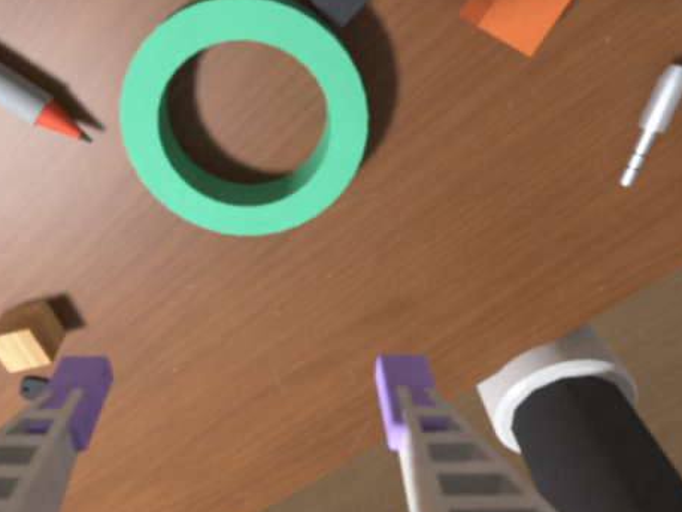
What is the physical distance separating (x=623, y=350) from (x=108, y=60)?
5.195 feet

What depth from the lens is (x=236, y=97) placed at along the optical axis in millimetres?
250

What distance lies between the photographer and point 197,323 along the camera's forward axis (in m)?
0.321

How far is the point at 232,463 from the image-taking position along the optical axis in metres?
0.394

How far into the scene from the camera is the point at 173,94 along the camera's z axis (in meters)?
0.246

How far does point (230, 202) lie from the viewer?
0.256 m

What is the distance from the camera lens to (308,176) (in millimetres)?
256

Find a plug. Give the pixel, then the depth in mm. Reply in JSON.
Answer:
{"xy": [657, 115], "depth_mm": 267}

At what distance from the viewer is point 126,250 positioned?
0.946ft

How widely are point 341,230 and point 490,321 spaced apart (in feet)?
0.376

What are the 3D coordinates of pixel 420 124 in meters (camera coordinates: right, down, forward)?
(0.038, -0.064, 0.268)

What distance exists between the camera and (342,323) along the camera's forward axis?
0.332m

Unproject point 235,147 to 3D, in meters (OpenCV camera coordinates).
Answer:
(-0.052, -0.054, 0.263)
